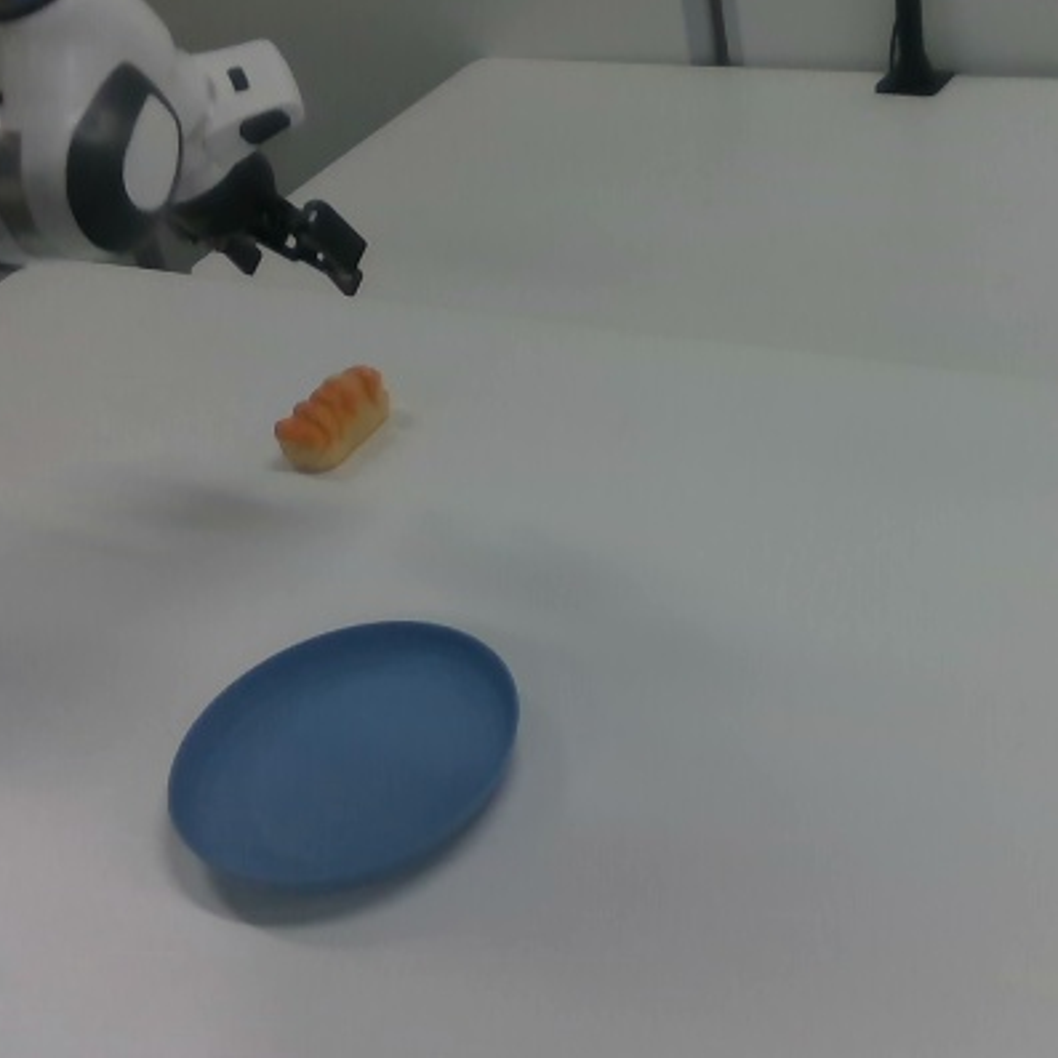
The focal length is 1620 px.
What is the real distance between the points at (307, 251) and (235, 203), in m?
0.080
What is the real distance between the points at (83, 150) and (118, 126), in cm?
2.6
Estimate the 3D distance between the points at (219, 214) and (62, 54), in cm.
19.2
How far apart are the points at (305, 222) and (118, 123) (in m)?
0.203
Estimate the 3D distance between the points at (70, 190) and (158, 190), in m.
0.058
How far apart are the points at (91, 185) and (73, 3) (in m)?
0.105
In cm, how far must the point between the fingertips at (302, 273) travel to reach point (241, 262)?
4.7
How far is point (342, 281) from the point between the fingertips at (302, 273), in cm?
5.4
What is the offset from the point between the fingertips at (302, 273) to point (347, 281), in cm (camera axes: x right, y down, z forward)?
4.2, 0.9, -3.7
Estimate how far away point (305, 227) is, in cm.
112.4
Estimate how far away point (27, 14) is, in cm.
91.9
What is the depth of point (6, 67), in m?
0.927
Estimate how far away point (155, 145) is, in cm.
96.0
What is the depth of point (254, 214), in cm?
111.7
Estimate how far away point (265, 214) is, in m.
1.125
